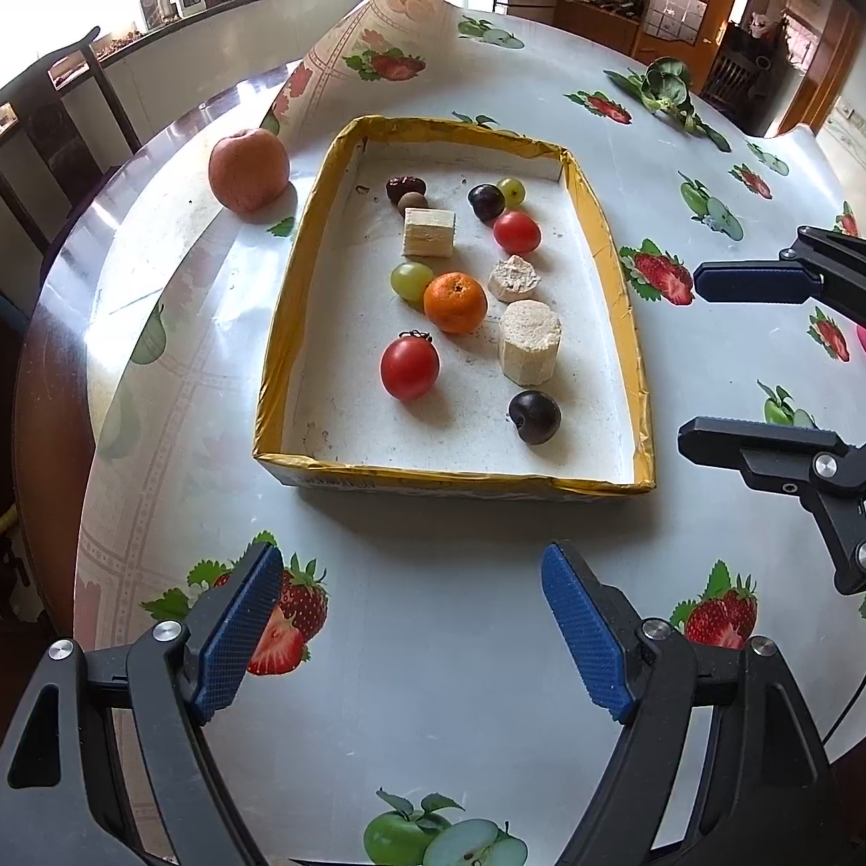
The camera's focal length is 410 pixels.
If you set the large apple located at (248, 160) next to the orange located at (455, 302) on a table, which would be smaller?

the orange

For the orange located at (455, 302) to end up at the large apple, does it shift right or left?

left

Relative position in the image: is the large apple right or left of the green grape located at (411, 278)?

left

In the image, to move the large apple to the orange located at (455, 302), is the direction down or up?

down

